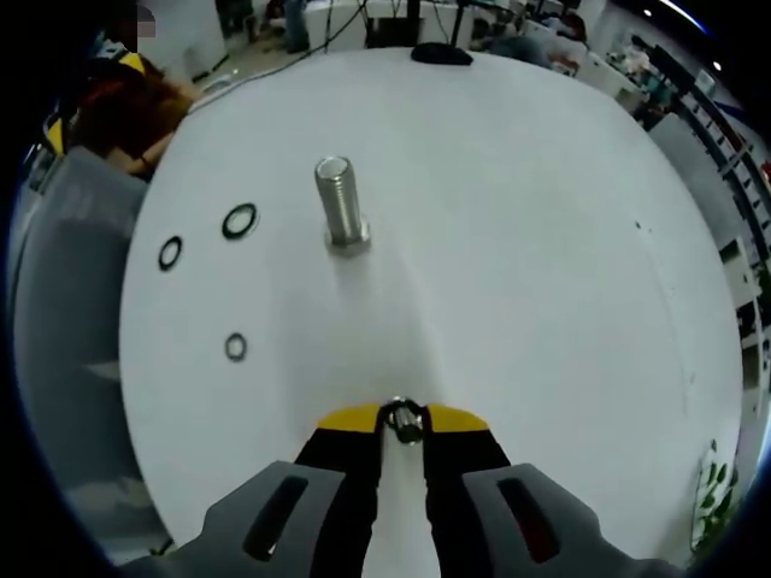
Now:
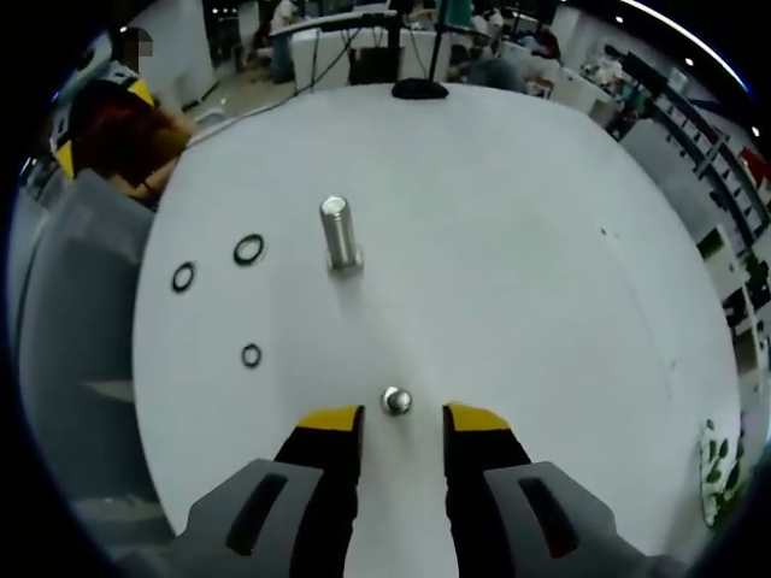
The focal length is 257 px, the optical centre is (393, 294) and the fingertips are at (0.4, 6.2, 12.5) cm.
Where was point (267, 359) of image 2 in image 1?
[253, 352]
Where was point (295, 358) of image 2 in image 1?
[287, 349]
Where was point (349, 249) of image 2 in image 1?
[353, 222]
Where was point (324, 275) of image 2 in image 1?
[323, 251]
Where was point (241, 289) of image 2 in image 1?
[230, 266]
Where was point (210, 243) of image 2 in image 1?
[201, 215]
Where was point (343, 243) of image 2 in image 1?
[346, 214]
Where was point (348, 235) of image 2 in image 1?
[352, 204]
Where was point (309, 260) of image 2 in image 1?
[306, 234]
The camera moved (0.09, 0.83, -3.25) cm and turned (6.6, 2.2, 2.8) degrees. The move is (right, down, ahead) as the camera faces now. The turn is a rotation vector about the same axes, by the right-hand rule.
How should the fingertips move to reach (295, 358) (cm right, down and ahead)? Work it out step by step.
Match in image 1: (287, 349)
Lens distortion: small
Corrected for the turn = (287, 349) rotated by (-6.6, -2.2, -2.8) degrees = (275, 388)
Disparity in y = 388 − 358 = 30 px
Pixels from centre = 388 − 294 = 94 px
Depth = (focal length × move down − pixels from centre × move ahead) / disparity = (257 × 0.83 − 94 × (-3.25)) / 30 = (213.31 − (-305.5)) / 30 = 518.81 / 30 = 17.3 cm
Right of the camera ≈ -7.1 cm
Down from the camera ≈ 4.6 cm
Offset = (right, down, depth) − fingertips = (-7.1, 4.6, 17.3) − (0.4, 6.2, 12.5) = (-7.5, -1.6, 4.8) cm
Between the fingers? no
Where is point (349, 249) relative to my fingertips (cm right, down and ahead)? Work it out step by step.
Match in image 1: (353, 222)
Lens distortion: small
Corrected for the turn = (353, 222) rotated by (-6.6, -2.2, -2.8) degrees = (341, 255)
Disparity in x = 341 − 349 = -8 px, too small to triangulate
Depth ≈ 18.1 cm
Right of the camera = (x − centre x) × depth / focal length = (349 − 393) × 18.1 / 257 = -3.1 cm
Down from the camera = (y − centre y) × depth / focal length = (249 − 294) × 18.1 / 257 = -3.2 cm
Offset = (right, down, depth) − fingertips = (-3.1, -3.2, 18.1) − (0.4, 6.2, 12.5) = (-3.5, -9.4, 5.6) cm
Between the fingers? no
